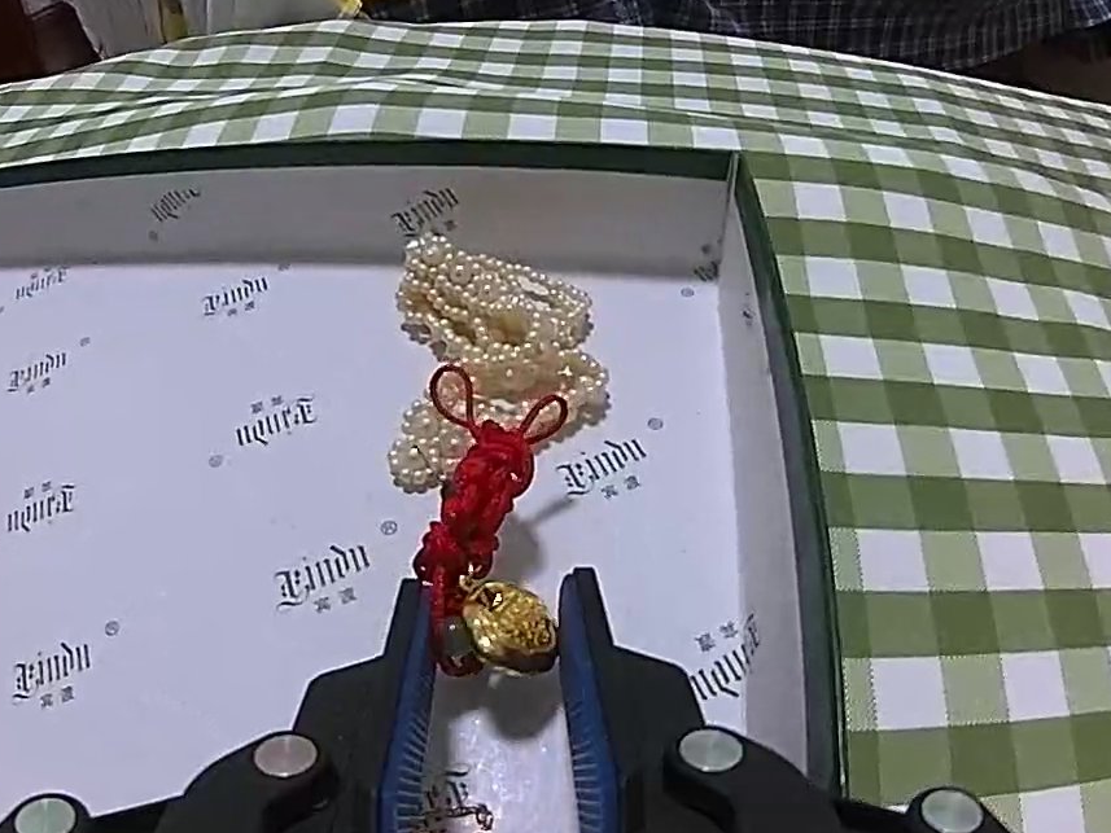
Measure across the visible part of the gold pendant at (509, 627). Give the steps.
Actual span ~ 1.4 cm
Endpoints: (509, 584), (509, 671)
Span in pixels = 671 - 584 = 87 px
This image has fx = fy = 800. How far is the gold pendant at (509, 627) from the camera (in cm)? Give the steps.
Distance = focal length * actual span / span in pixels = 800 * 1.4 / 87 = 12.9 cm
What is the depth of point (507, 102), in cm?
25.2
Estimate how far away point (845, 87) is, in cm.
32.1
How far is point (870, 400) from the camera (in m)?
0.171
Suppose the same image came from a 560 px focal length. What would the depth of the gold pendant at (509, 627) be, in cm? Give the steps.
Distance = focal length * actual span / span in pixels = 560 * 1.4 / 87 = 9.0 cm
